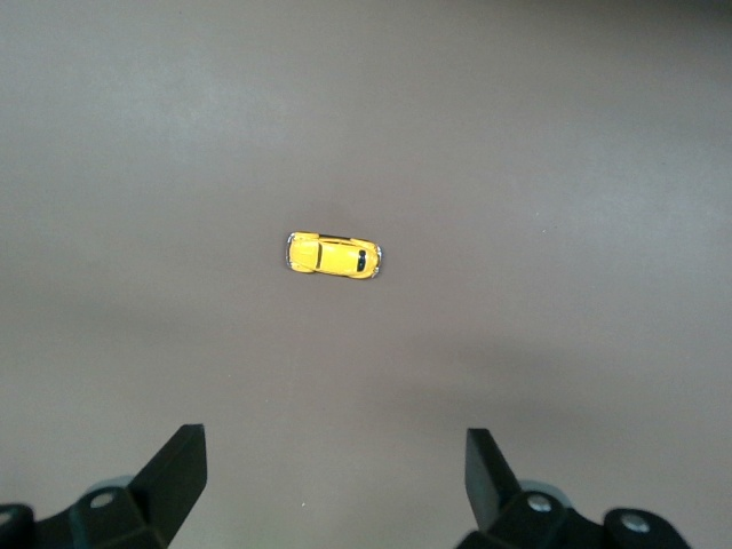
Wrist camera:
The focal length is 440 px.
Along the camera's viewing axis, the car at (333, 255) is 0.512 m out.
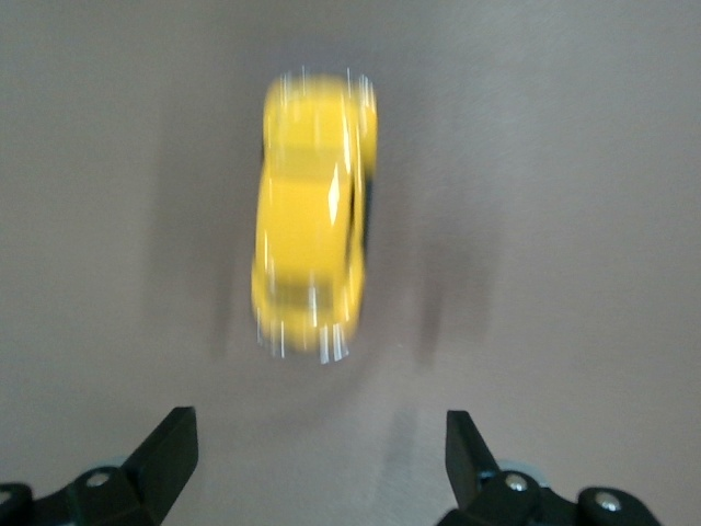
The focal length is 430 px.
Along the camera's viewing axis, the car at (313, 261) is 0.143 m out.
